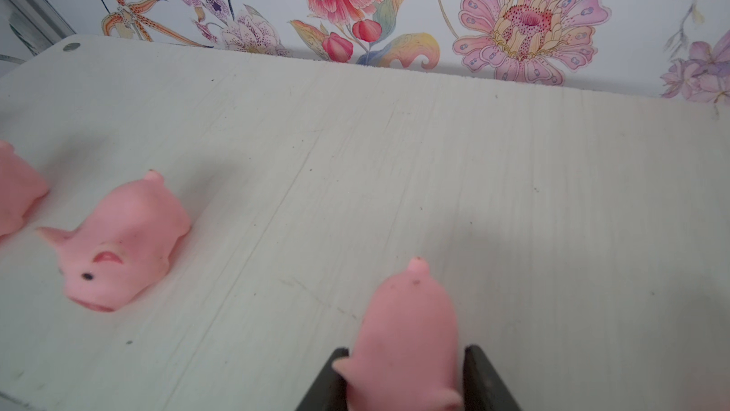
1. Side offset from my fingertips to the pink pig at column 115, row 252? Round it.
10cm left, more or less.
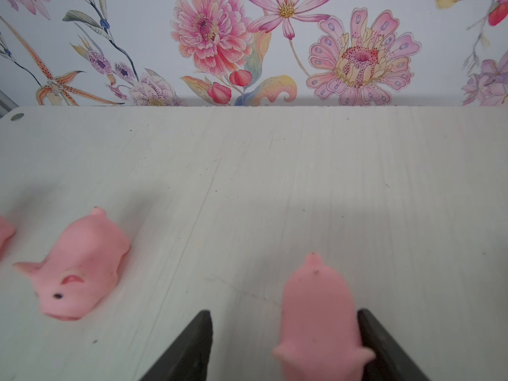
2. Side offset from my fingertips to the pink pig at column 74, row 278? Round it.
9cm left, more or less.
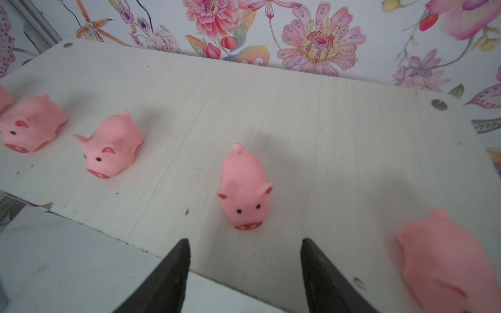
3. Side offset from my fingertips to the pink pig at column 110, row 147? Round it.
9cm left, more or less.
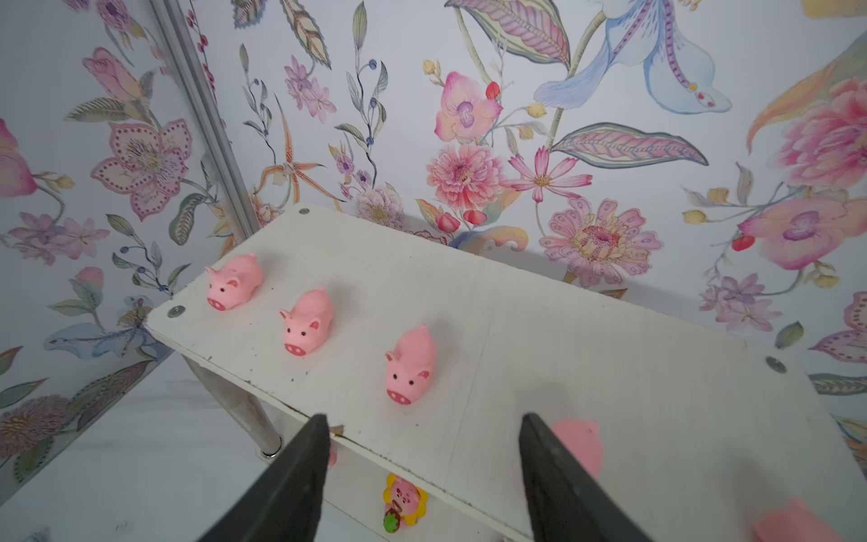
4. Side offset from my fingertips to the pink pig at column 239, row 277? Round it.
15cm left, more or less.
